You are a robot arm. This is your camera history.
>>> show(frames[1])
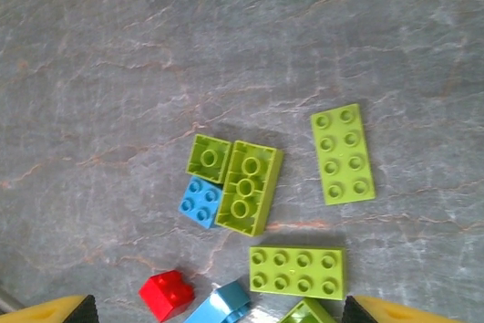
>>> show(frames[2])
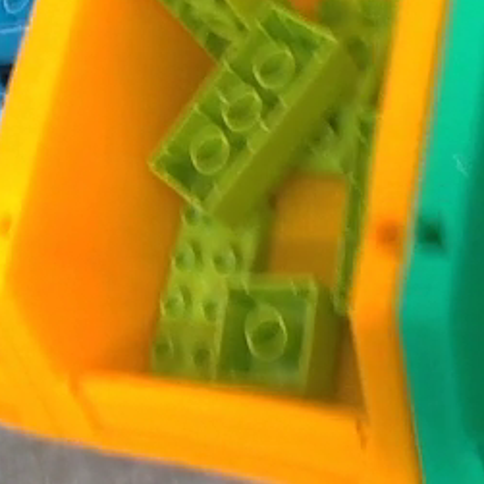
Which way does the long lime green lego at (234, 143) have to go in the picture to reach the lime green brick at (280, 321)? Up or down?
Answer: Down.
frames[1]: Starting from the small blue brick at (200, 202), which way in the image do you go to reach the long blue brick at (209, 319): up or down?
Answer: Down.
